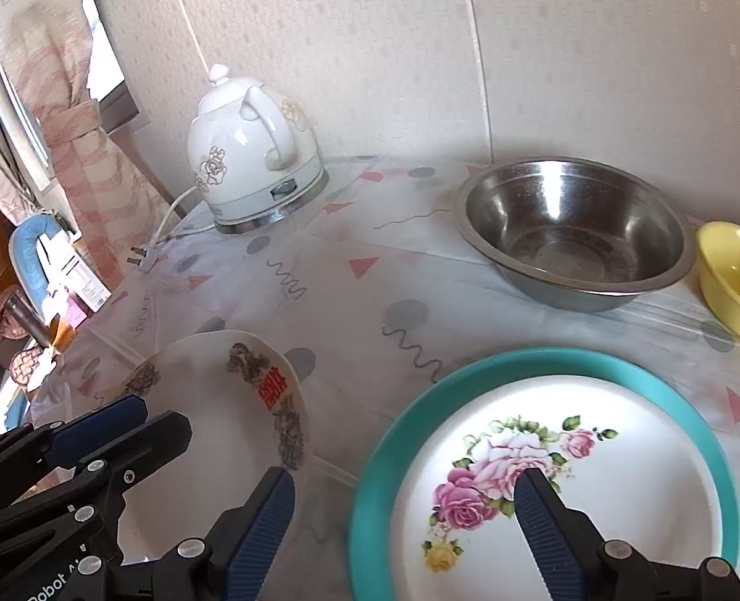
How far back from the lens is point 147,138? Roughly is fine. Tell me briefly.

From where the picture was taken, point 147,138 is about 25 inches away.

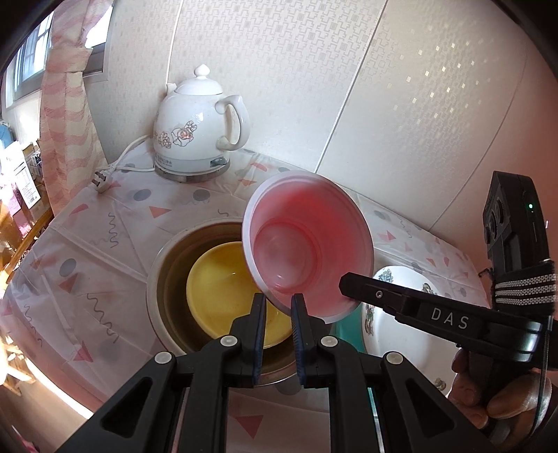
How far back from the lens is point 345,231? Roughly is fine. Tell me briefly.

From where the picture was taken, point 345,231 is about 7 inches away.

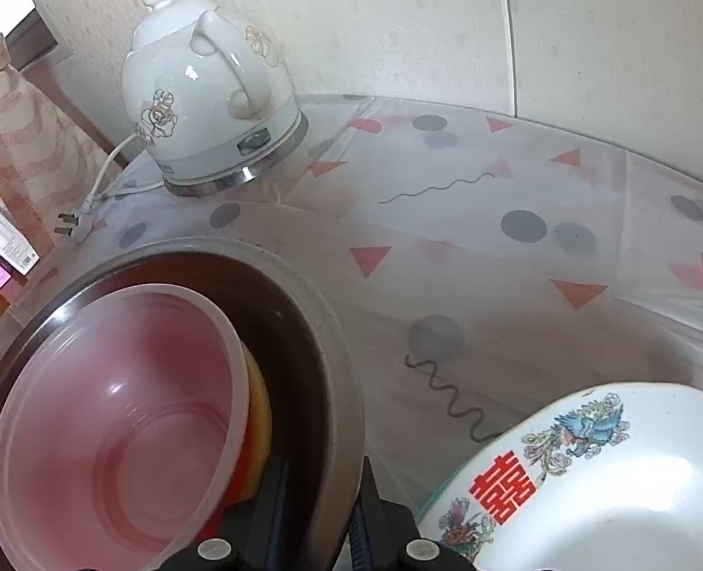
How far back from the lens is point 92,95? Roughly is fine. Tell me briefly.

From where the picture was taken, point 92,95 is about 23 inches away.

